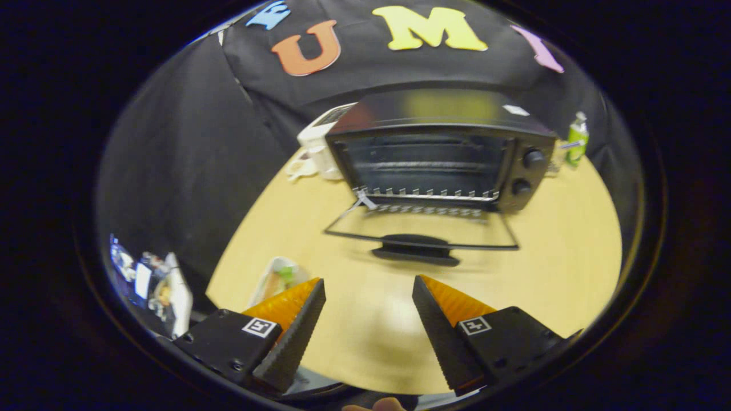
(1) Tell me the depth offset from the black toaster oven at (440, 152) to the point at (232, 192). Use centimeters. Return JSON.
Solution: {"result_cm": 41.5}
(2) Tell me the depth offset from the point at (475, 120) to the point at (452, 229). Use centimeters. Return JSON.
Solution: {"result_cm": 12.7}
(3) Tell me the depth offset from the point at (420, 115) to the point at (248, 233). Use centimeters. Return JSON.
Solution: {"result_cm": 24.3}
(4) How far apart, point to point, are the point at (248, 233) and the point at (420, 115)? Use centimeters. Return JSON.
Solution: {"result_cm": 56.4}
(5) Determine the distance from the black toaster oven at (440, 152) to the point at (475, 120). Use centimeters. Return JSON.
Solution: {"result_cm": 16.7}
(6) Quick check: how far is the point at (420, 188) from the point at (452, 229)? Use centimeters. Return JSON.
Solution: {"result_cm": 11.5}
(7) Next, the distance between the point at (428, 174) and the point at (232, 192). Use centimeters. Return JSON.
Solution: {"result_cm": 94.4}
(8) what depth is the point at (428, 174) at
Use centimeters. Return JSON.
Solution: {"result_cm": 38.1}
